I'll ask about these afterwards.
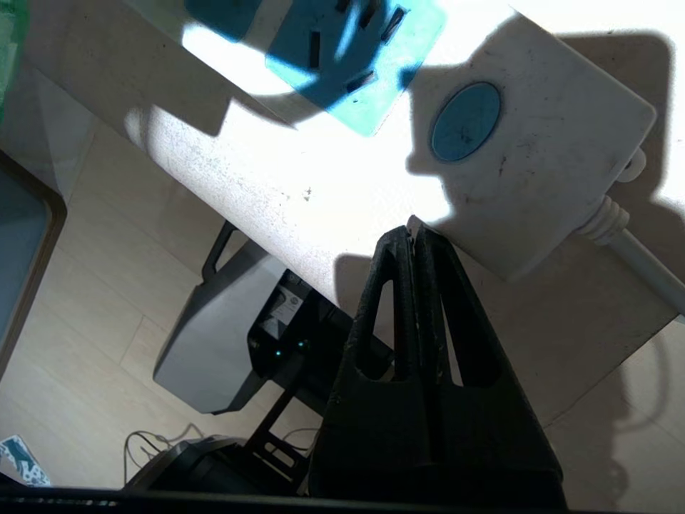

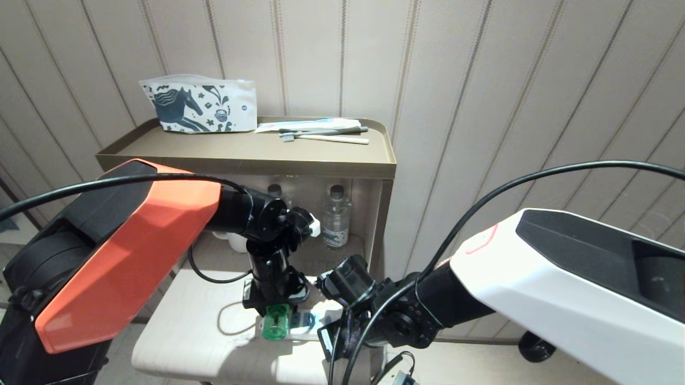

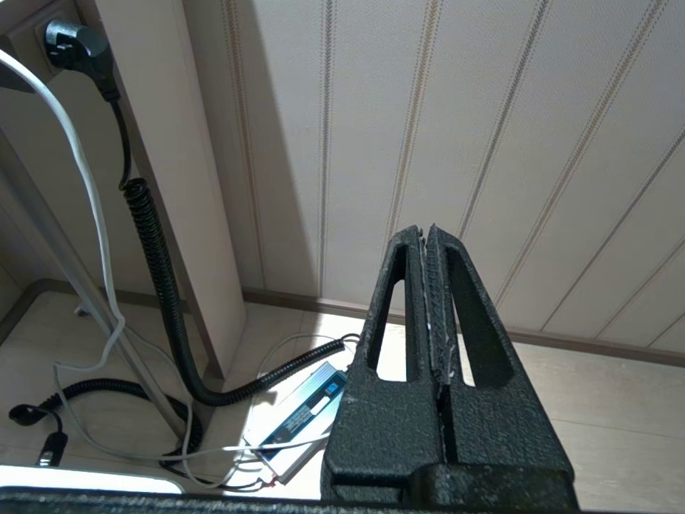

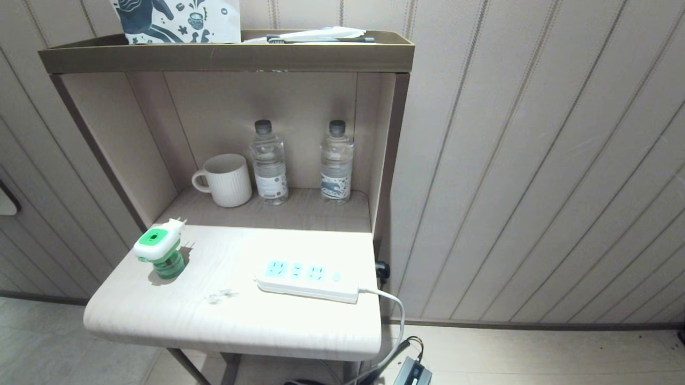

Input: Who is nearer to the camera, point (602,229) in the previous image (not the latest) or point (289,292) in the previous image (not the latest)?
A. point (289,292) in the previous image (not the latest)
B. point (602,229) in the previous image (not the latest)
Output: B
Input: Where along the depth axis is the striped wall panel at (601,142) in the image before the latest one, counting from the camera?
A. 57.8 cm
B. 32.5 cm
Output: A
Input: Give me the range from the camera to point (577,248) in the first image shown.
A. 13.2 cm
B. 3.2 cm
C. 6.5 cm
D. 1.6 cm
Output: A
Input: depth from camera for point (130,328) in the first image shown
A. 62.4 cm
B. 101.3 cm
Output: B
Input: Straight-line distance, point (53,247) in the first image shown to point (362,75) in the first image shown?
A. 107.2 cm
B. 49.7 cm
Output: A
